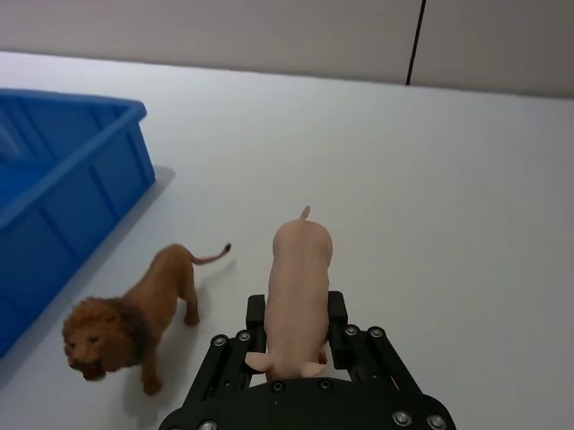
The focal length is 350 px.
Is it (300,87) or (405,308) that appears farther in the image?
(300,87)

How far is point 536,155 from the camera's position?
33.7 centimetres

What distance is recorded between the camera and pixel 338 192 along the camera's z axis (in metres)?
0.31

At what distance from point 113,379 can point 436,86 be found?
0.47 meters

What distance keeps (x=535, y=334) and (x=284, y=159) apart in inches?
9.38

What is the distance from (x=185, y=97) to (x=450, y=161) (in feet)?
1.07

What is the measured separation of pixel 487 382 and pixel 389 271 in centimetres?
8.4

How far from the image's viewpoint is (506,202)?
0.29 meters

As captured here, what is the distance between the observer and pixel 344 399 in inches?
4.11

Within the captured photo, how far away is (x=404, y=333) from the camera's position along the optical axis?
20.8 cm

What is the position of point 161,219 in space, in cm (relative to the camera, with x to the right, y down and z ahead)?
(-10.0, 0.3, 28.8)

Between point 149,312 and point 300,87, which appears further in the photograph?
point 300,87

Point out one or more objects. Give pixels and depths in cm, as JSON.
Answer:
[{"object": "table", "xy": [448, 179], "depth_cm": 31.5}]

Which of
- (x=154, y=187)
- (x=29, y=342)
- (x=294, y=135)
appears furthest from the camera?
(x=294, y=135)

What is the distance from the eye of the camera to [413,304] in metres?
0.22

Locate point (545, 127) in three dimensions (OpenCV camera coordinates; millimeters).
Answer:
(279, -94, 374)

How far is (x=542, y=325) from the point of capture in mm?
209

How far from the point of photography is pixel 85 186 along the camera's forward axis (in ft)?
0.79
